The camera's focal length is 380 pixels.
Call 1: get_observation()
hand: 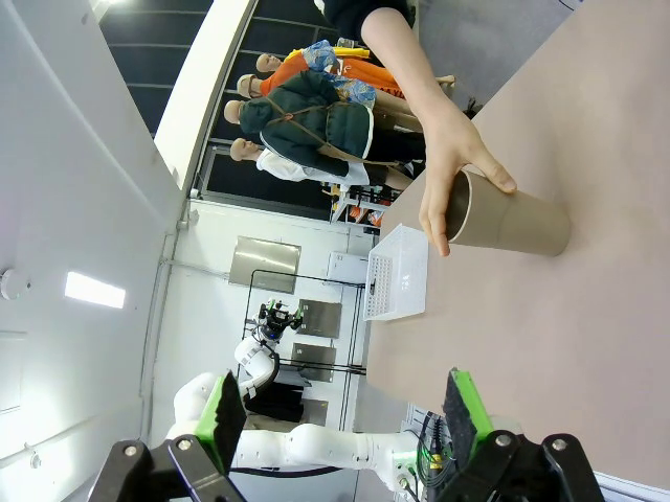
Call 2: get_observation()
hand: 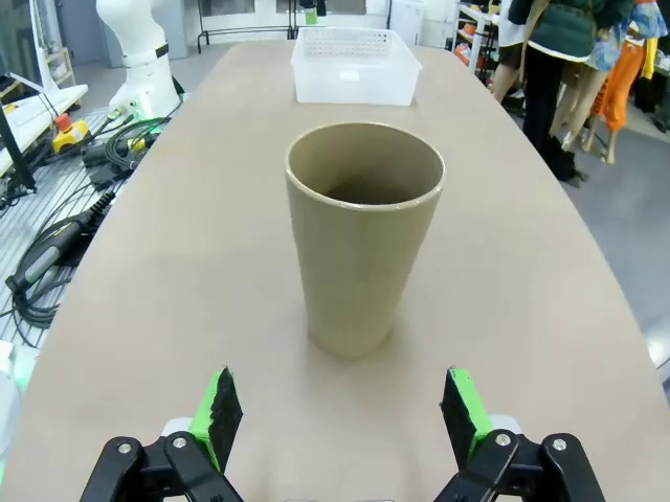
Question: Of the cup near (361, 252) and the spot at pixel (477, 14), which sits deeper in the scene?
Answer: The spot at pixel (477, 14).

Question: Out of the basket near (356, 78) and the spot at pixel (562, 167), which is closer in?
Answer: The basket near (356, 78).

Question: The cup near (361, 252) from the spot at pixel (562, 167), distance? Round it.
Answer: 2.3 m.

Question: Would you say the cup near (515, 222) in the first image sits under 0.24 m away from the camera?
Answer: No.

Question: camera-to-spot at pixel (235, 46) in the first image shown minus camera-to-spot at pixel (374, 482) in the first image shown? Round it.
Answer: 1.4 m.

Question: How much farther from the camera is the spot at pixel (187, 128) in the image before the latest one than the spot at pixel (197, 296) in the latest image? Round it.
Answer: 3.8 m.

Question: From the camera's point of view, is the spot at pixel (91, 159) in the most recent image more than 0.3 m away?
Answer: Yes.

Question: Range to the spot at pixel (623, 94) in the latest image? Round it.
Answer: 1.9 m.

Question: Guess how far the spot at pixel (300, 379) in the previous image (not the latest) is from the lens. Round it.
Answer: 4.0 m.

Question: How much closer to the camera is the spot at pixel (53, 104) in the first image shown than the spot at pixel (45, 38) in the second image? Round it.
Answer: 0.7 m.

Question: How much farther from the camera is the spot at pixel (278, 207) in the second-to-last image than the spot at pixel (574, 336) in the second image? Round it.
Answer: 4.2 m.

